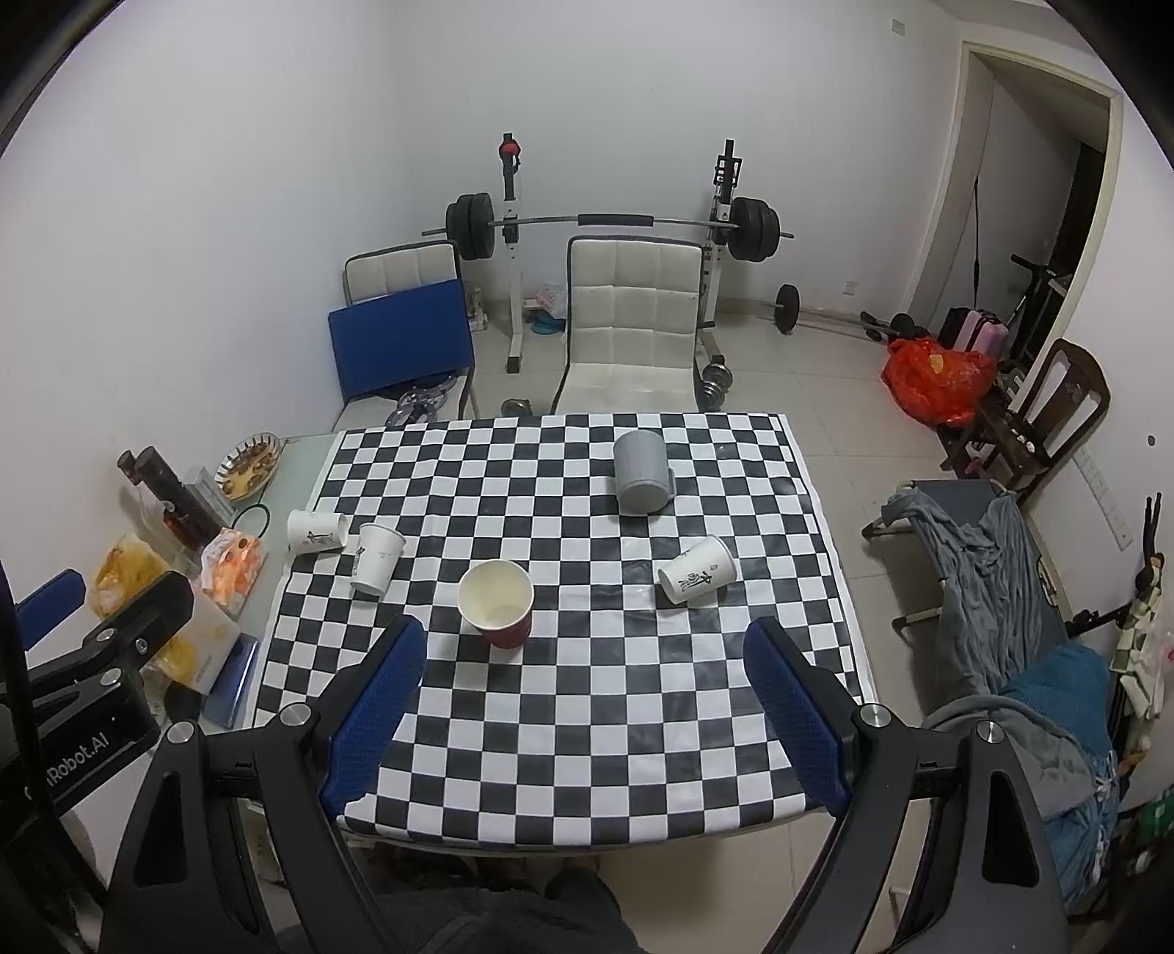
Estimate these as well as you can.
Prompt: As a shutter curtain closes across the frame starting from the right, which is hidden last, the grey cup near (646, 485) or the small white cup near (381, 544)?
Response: The small white cup

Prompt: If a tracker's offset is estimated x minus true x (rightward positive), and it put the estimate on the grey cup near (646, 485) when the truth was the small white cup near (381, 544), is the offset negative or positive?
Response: Positive

